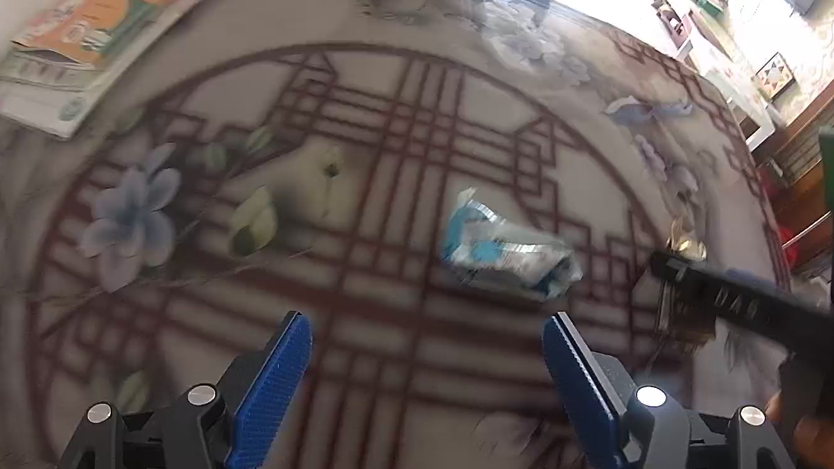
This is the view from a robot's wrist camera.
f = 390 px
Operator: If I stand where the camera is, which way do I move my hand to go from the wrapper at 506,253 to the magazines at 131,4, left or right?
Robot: left
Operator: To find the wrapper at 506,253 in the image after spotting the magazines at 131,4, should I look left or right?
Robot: right
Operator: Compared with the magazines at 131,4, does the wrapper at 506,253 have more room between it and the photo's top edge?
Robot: yes
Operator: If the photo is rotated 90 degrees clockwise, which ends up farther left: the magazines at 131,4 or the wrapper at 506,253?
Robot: the wrapper
